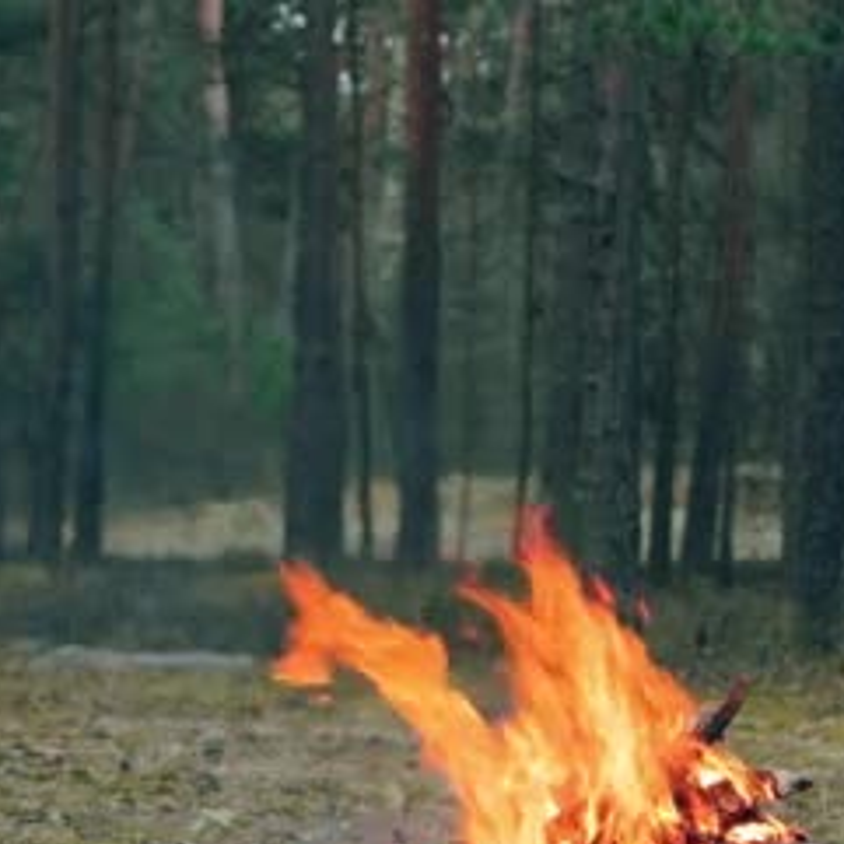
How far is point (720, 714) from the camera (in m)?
10.109
